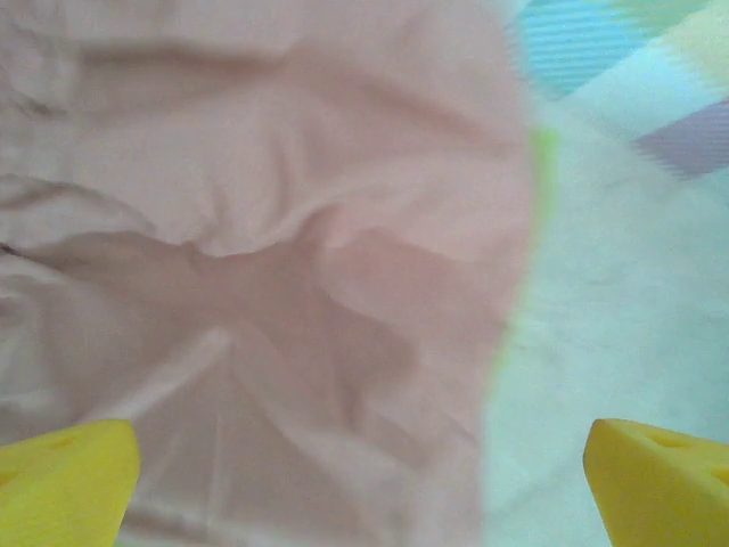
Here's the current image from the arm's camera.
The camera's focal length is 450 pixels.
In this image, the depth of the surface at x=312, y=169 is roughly 175 mm.
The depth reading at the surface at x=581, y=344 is 343 mm.
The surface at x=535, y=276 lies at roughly 334 mm from the camera.
